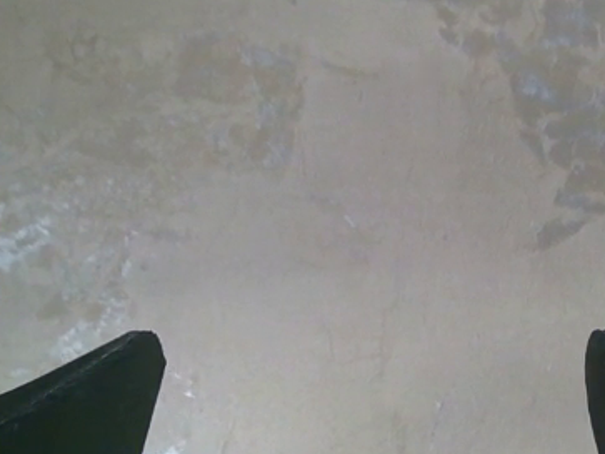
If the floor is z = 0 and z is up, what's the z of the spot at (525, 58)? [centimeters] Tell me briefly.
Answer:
Relative to the floor, the height of the spot at (525, 58) is 0.0 centimetres.
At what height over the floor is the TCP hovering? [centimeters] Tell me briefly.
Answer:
To bring its tips level with the floor, the hand must descend 23.7 centimetres.
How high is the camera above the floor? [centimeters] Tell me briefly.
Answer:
The lens's height over the floor is 38.6 centimetres.
